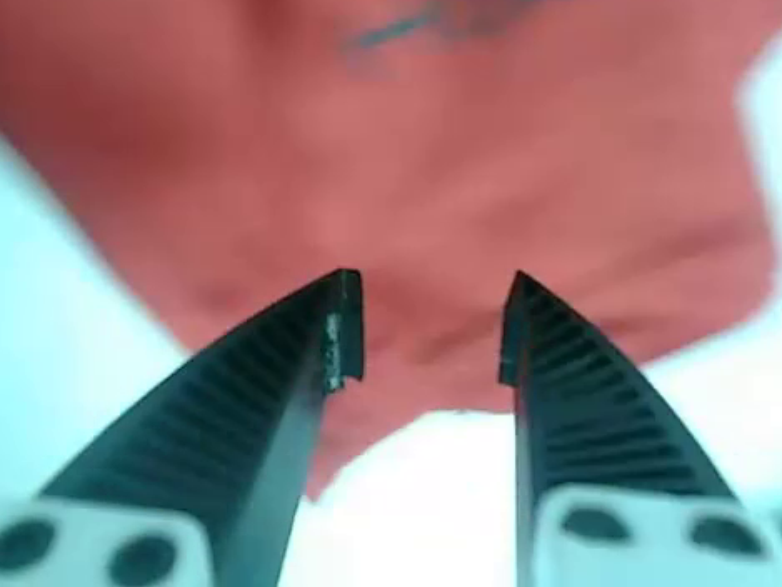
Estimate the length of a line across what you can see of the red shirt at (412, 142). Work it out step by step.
Actual span ≈ 17.7 cm
Opposite edges: (10, 142), (744, 142)
Span in pixels = 744 − 10 = 734 px
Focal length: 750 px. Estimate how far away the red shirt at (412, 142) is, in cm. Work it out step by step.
Distance from the camera = focal length × actual span ÷ span in pixels = 750 × 17.7 ÷ 734 = 18.1 cm
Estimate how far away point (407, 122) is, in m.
0.18
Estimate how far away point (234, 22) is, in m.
0.17
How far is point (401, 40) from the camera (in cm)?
17.4
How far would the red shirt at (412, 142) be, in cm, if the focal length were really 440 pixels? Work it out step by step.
Distance from the camera = focal length × actual span ÷ span in pixels = 440 × 17.7 ÷ 734 = 10.6 cm
